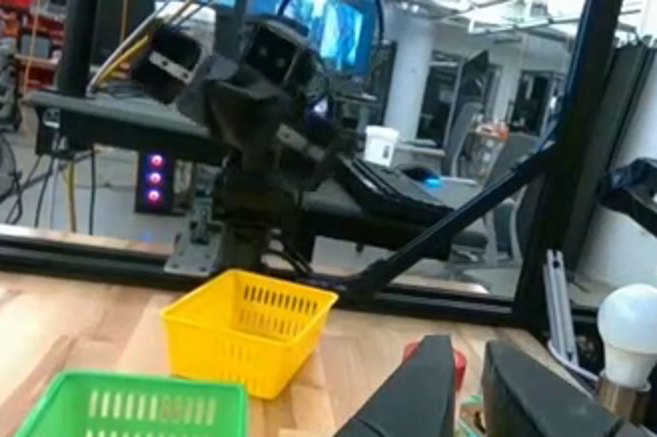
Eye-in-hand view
What's the sideways correction so the jaws line up with the yellow basket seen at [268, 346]?
a. 5.0 inches right b. 5.0 inches left
Answer: b
Report the distance the yellow basket lies ahead of the fingertips along the gripper's heading.
a. 2.2 inches b. 4.1 inches c. 14.7 inches d. 7.8 inches
Answer: c
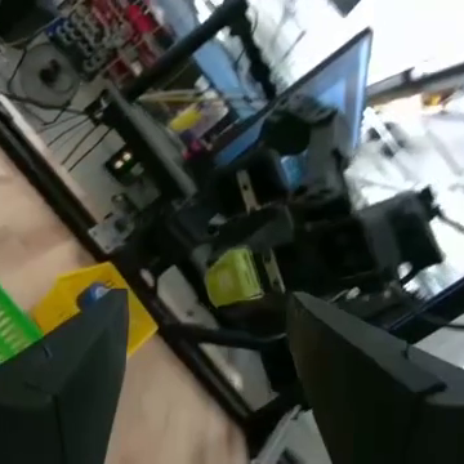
What's the sideways correction so the jaws line up with the yellow basket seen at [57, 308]?
a. 5.5 inches left b. 5.5 inches right
Answer: a
Report the distance the yellow basket lies ahead of the fingertips along the gripper's heading.
a. 21.1 inches b. 12.5 inches
Answer: b
